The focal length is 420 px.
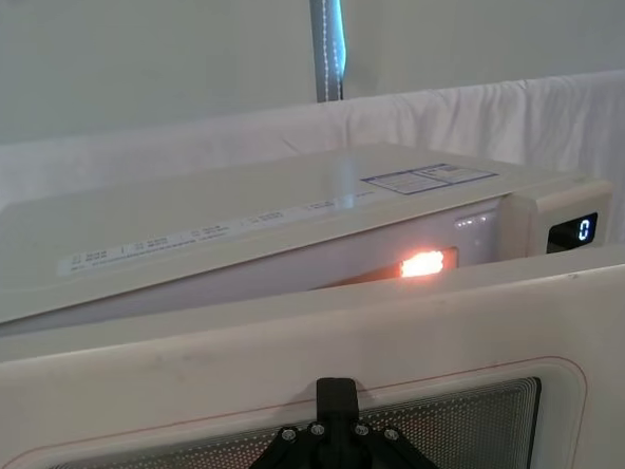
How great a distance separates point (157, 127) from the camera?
0.510 meters

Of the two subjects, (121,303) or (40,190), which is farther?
(40,190)

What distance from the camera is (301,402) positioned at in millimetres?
171

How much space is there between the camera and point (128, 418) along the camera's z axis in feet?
0.530

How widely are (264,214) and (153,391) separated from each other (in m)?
0.154

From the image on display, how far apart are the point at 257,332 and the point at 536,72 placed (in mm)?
1093

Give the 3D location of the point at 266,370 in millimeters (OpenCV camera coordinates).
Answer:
(-18, 54, 166)

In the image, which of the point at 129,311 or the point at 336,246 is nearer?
the point at 129,311

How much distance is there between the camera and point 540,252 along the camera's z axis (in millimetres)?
288

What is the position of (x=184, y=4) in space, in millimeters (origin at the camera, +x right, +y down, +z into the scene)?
(-213, -381, 693)

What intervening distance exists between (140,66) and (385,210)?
596mm

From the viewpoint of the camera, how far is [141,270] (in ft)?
0.708

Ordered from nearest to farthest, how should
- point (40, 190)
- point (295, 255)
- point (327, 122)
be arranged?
point (295, 255) < point (40, 190) < point (327, 122)

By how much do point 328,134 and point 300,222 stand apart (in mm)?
346

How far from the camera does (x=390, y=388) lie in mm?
175

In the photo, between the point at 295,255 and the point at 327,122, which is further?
the point at 327,122

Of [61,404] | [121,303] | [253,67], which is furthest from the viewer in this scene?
[253,67]

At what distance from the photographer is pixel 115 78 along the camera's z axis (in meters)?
0.686

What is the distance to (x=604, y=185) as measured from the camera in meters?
0.306

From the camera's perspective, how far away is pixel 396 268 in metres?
0.268

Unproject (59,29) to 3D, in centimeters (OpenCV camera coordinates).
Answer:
(-38.9, -31.6, 64.0)

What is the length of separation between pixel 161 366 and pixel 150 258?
0.287 feet

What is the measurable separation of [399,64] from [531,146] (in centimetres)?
31.3
